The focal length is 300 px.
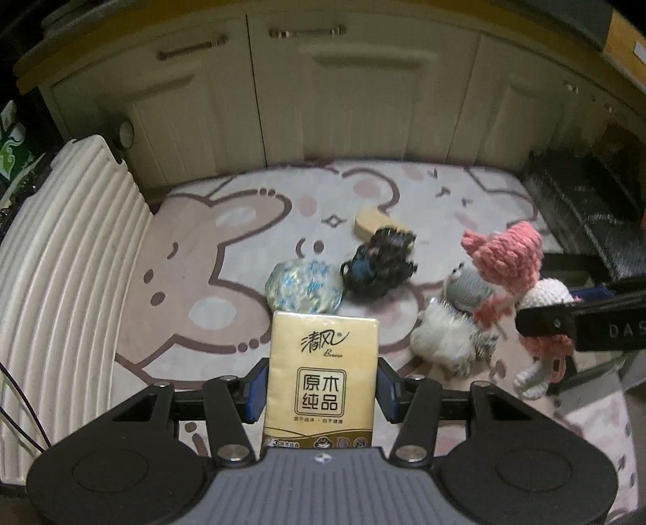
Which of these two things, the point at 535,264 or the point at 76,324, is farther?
the point at 76,324

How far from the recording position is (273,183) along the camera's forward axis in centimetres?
48.0

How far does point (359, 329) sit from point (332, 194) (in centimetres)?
37.5

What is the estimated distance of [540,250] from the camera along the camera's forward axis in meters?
0.169

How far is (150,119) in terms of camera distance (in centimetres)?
37.4

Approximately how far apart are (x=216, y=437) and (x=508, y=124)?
0.652m

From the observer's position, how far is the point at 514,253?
6.48 inches

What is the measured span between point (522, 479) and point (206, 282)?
398 mm

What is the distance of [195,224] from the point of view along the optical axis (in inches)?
17.49

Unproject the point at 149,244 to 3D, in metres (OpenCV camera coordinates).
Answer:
(-0.282, -0.081, 0.432)

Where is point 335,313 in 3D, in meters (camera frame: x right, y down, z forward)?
(0.016, 0.023, 0.356)

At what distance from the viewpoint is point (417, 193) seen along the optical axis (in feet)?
1.562

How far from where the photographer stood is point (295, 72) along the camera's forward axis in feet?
1.173

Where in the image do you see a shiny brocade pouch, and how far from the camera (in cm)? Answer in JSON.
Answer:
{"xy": [305, 287], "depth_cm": 34.0}

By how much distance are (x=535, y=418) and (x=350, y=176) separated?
488 mm

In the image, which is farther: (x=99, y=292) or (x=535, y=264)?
(x=99, y=292)

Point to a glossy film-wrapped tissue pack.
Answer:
(323, 376)

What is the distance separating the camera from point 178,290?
0.380 metres

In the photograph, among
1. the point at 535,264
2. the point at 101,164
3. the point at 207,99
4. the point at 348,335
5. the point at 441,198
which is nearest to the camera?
the point at 348,335
